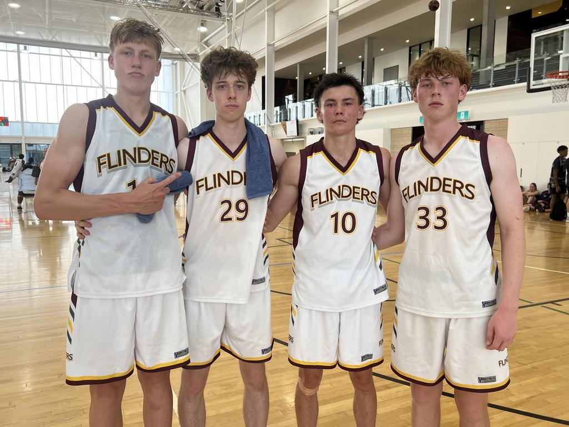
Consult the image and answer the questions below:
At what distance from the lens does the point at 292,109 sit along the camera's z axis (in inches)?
854

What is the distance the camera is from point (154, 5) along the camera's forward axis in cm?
1791

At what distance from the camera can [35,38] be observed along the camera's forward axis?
1933 cm

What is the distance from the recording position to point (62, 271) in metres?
6.32

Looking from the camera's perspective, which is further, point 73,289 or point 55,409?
point 55,409

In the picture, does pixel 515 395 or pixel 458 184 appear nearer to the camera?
pixel 458 184

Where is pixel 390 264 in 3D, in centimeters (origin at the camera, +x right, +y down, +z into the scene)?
(163, 78, 674)

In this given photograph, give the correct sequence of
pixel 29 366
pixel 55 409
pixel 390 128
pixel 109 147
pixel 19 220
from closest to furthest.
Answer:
1. pixel 109 147
2. pixel 55 409
3. pixel 29 366
4. pixel 19 220
5. pixel 390 128

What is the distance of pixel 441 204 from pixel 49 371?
3079 millimetres

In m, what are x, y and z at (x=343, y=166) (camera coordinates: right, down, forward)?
(0.31, -0.24, 2.26)

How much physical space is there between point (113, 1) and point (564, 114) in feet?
52.2

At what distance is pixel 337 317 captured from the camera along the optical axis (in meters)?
2.18

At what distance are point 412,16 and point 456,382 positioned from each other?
1611 centimetres

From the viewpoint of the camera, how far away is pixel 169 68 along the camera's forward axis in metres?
30.1

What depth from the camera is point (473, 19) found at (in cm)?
1639

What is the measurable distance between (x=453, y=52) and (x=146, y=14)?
12.5 meters

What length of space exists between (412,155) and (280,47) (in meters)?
20.2

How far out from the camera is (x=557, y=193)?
36.4ft

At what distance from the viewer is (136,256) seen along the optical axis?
76.5 inches

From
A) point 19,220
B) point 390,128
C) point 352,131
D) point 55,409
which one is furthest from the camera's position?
point 390,128

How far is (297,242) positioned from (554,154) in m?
12.5

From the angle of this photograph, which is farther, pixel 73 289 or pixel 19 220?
pixel 19 220

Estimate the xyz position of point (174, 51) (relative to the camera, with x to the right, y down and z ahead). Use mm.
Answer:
(-5632, -8313, 22438)
